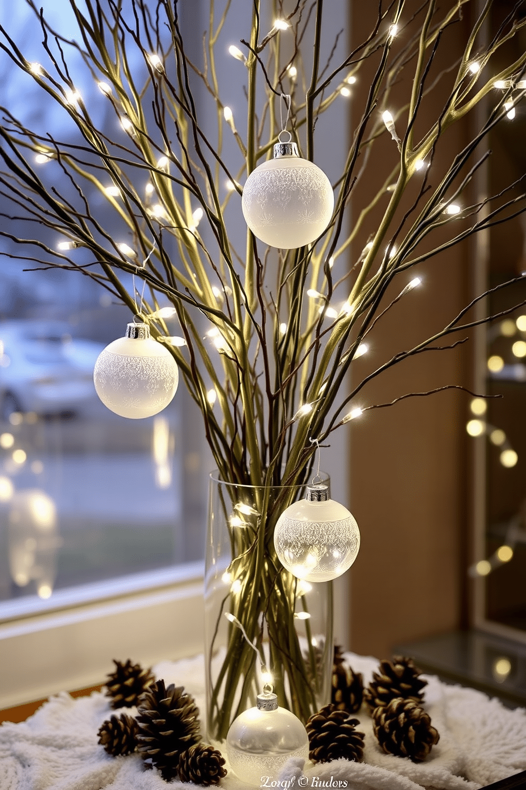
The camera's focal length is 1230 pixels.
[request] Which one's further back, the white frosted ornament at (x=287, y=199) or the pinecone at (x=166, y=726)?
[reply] the pinecone
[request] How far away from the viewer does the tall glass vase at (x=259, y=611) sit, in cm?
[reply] around 97.0 centimetres
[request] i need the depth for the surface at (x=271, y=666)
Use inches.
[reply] around 38.4 inches
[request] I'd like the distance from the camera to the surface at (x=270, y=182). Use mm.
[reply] around 851 millimetres
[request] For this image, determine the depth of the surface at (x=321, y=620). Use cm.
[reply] around 99.9 centimetres
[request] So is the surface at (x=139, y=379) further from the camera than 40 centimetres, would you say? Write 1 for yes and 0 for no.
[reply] 1
